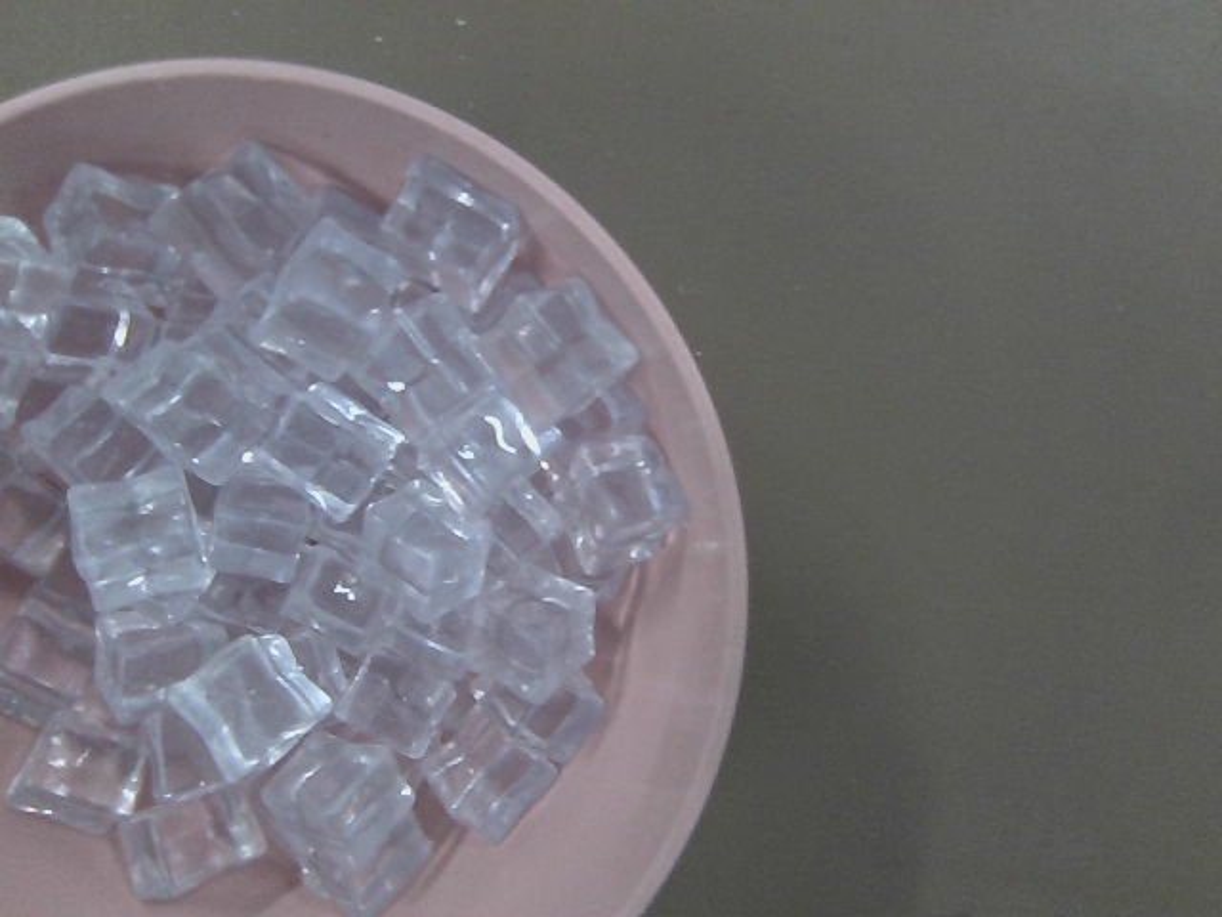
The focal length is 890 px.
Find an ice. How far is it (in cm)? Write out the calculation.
Pixel: (79, 778)
Endpoints: (29, 753), (137, 797)
Span in the image = √((137 - 29)² + (797 - 753)²) = 117 px
True span ≈ 2.9 cm
Depth = focal length · true span / span in the image = 890 · 2.9 / 117 = 22.1 cm
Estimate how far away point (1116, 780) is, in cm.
26.7
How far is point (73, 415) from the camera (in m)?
0.200
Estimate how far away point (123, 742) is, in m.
0.212
